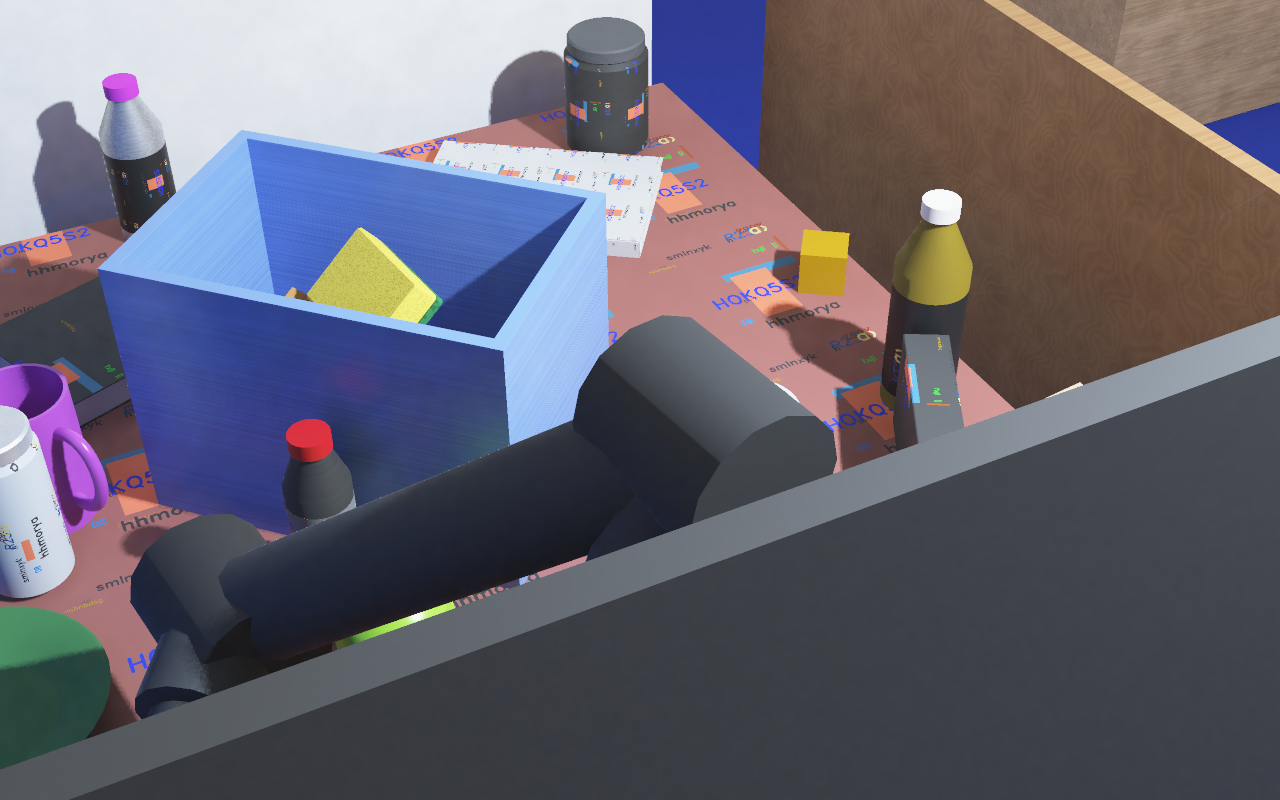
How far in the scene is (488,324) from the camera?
1.291m

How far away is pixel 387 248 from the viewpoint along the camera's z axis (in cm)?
118.8

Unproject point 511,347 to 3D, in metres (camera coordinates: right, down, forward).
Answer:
(-0.084, -0.034, 1.057)

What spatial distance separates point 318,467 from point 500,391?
141 mm

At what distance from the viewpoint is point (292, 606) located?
35.23 inches

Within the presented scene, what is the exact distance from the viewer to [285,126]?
1655 millimetres

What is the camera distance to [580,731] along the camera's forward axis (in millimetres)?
560

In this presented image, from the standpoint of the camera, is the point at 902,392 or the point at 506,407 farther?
the point at 902,392

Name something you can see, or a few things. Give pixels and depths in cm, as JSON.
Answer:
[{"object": "bottle", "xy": [134, 154], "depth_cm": 146.8}, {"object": "jar", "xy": [606, 86], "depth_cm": 158.9}]

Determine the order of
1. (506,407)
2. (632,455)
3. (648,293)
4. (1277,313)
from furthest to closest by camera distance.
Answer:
(648,293), (1277,313), (506,407), (632,455)

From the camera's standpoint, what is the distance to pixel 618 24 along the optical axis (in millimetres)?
1615

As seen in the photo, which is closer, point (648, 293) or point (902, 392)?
point (902, 392)

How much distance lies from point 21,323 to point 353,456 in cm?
42.4

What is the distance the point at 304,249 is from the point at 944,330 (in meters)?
0.514

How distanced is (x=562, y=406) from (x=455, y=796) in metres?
0.655

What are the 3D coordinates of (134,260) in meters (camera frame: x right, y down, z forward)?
(-0.354, -0.098, 1.139)

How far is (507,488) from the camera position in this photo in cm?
80.5

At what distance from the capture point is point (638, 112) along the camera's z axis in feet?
5.327
